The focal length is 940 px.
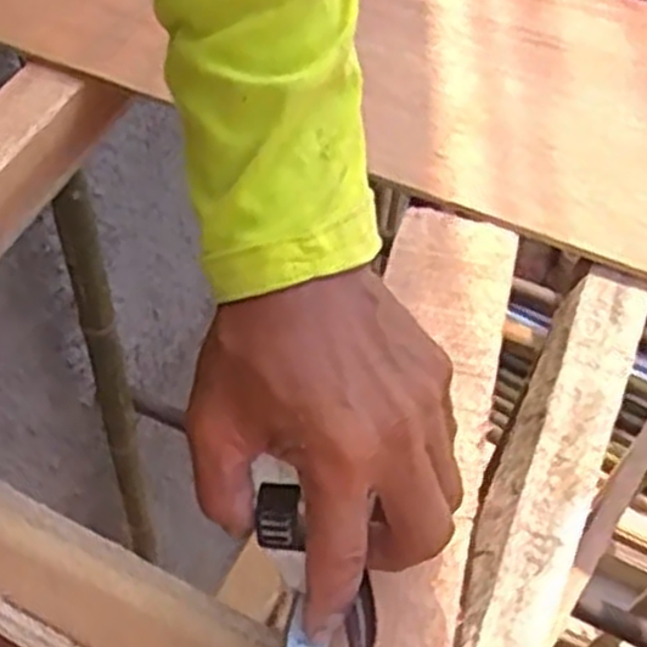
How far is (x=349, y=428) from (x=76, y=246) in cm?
136.7

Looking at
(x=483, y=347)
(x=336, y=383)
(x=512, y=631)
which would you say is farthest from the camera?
(x=483, y=347)

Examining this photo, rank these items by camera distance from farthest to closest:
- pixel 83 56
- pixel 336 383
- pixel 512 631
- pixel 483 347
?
pixel 83 56
pixel 483 347
pixel 512 631
pixel 336 383

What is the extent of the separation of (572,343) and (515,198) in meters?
0.105

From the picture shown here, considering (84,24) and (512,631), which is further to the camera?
(84,24)

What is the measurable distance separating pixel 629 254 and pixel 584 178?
0.209 feet

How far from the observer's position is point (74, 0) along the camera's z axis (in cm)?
66.5

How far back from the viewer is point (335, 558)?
332 mm

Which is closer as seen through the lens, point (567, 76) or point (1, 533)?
point (1, 533)

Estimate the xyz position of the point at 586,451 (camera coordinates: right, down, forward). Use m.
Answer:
(0.135, 0.066, 0.487)

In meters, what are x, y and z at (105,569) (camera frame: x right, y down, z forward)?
(-0.101, 0.114, 0.431)

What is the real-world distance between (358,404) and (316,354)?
0.023m

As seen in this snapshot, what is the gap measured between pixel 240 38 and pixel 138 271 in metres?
1.771

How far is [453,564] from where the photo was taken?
15.59 inches

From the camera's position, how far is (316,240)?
344 mm

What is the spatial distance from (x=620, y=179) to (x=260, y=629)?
14.24 inches

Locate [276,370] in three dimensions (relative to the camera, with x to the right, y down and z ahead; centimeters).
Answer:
(-1.6, 1.6, 33.0)

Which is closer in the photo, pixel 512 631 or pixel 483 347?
pixel 512 631

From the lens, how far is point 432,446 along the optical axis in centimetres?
35.2

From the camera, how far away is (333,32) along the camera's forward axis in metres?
0.349

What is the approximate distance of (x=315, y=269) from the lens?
0.343 meters

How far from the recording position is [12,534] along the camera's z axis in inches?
17.33

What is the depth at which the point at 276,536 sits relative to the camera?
13.61 inches
